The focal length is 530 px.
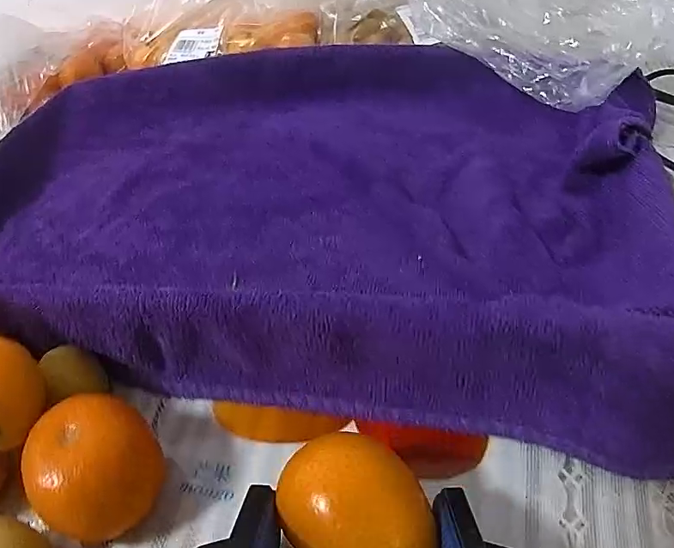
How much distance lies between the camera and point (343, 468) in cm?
10.2

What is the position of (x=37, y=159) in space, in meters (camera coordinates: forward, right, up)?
(0.286, -0.184, 0.078)

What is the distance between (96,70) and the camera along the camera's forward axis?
1.362 feet

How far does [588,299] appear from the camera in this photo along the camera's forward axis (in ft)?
0.51

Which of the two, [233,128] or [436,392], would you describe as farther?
[233,128]

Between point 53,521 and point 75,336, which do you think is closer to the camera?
point 53,521

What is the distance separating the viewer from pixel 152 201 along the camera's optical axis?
0.24 m

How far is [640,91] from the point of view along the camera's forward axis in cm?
23.4

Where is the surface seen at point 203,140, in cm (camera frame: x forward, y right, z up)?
(28.3, -7.4, 7.6)

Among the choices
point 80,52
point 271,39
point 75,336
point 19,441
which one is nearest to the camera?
point 19,441

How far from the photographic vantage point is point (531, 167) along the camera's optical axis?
8.60 inches

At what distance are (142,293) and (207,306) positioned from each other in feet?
0.07

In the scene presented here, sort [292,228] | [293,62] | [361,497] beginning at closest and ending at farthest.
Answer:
[361,497] < [292,228] < [293,62]

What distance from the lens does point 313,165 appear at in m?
0.24

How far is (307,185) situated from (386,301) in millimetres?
115

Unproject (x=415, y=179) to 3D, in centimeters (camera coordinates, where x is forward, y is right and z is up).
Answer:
(22.1, 3.3, 4.1)

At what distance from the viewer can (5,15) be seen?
35.9 centimetres

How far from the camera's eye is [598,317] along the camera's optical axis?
11.2 cm

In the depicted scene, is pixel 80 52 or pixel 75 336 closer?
pixel 75 336

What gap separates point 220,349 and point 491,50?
8.30 inches

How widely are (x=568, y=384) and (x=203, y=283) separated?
0.13 metres

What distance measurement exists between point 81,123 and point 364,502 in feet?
1.03

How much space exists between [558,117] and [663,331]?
0.493 feet
